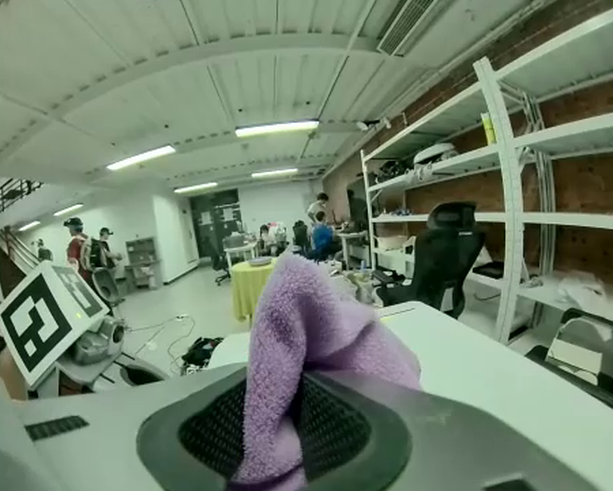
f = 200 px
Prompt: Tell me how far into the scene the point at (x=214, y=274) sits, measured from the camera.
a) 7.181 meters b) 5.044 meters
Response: b) 5.044 meters

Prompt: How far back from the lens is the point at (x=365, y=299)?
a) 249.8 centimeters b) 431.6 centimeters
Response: a) 249.8 centimeters

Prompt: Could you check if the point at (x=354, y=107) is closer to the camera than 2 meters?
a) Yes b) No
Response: b) No

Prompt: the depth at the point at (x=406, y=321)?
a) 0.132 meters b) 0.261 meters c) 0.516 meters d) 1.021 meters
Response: c) 0.516 meters

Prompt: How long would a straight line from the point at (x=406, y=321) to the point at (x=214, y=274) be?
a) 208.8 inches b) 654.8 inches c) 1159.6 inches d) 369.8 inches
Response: a) 208.8 inches

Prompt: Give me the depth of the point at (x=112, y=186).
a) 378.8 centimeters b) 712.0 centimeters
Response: a) 378.8 centimeters

